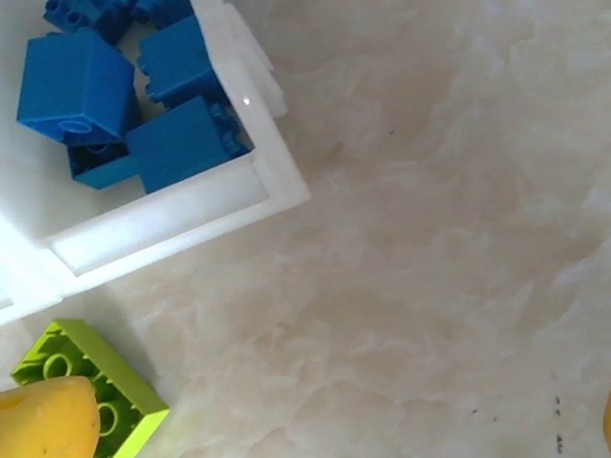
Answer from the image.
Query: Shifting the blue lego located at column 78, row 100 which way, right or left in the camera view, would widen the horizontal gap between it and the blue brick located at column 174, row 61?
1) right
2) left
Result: 2)
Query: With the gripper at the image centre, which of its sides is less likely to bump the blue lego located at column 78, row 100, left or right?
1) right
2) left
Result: 1)
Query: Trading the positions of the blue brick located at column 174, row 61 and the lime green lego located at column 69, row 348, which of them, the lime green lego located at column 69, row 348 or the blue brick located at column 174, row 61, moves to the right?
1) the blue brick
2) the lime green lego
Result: 2)
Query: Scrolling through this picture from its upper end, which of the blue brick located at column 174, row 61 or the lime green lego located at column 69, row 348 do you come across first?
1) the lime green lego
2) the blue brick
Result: 2)
